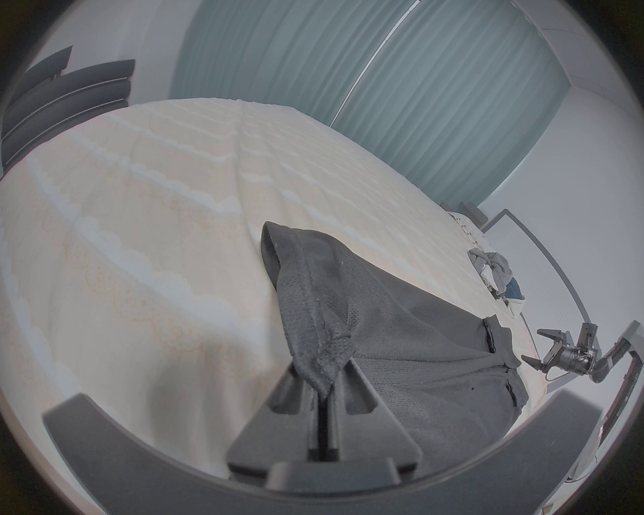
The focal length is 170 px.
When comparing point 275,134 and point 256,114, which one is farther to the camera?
point 256,114

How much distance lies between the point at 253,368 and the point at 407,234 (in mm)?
323

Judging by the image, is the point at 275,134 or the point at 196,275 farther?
the point at 275,134

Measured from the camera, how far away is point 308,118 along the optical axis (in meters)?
0.83

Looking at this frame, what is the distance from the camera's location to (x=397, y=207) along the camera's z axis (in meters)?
0.40

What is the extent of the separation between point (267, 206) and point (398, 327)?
161mm

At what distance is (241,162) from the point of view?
186mm

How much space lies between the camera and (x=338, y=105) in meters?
1.06

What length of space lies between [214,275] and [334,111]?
152.8cm

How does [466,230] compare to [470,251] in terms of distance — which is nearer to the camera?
[470,251]

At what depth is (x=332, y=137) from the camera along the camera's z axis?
647 mm

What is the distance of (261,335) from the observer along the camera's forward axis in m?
0.09

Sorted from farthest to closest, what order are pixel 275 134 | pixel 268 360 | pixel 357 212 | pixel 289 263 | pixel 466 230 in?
1. pixel 466 230
2. pixel 275 134
3. pixel 357 212
4. pixel 289 263
5. pixel 268 360

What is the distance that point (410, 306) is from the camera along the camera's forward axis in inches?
6.56

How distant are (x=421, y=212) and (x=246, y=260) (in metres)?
0.61

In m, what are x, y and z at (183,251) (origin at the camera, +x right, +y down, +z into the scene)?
(-0.085, -0.004, 0.091)

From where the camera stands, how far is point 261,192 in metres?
0.17

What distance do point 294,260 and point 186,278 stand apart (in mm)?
64

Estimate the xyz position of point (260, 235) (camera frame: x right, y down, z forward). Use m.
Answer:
(-0.047, -0.017, 0.131)

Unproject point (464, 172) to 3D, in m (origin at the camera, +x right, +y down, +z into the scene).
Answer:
(1.362, -0.814, 1.255)

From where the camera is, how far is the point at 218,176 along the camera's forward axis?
150mm

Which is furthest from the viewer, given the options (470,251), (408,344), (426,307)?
(470,251)

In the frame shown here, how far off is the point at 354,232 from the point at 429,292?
138mm
